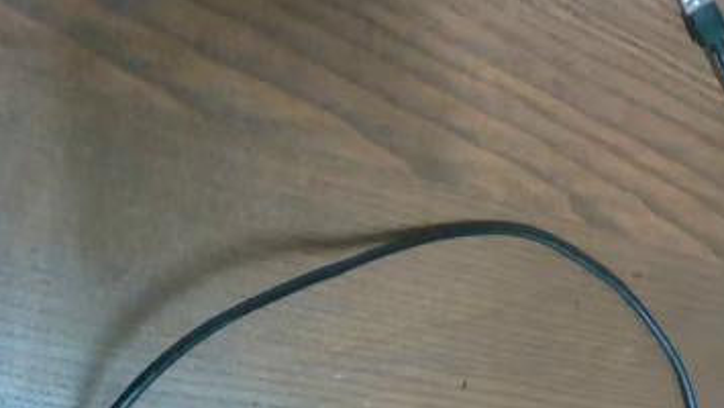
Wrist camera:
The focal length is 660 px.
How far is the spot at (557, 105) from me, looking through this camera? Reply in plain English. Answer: 295 mm.
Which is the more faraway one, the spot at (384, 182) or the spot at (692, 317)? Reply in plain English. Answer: That would be the spot at (692, 317).
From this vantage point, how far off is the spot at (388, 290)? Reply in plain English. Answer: 261 mm from the camera.
